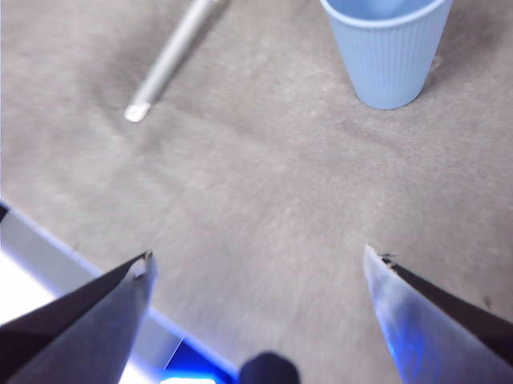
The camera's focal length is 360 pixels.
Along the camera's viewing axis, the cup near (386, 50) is 222 millimetres out.
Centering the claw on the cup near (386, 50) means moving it 76 millimetres to the right and 72 millimetres up.
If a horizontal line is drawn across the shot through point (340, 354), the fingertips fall above it.
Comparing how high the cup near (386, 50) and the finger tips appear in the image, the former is higher.
